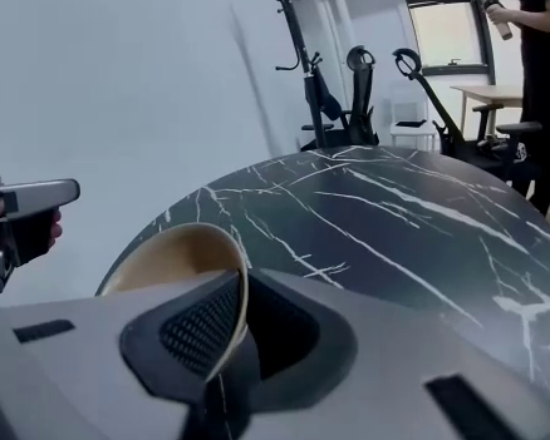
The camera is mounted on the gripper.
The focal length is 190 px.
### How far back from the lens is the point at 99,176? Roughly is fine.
15 in

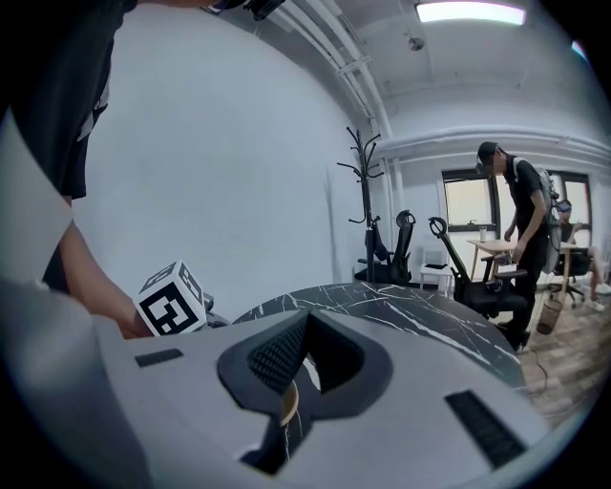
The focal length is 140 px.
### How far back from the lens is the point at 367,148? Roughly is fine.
67 in

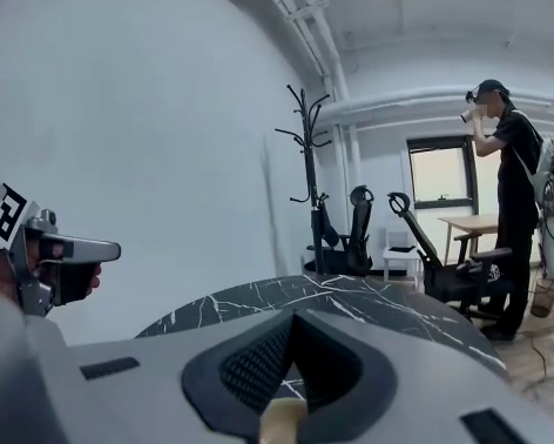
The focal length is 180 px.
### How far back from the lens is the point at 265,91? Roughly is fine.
50 in

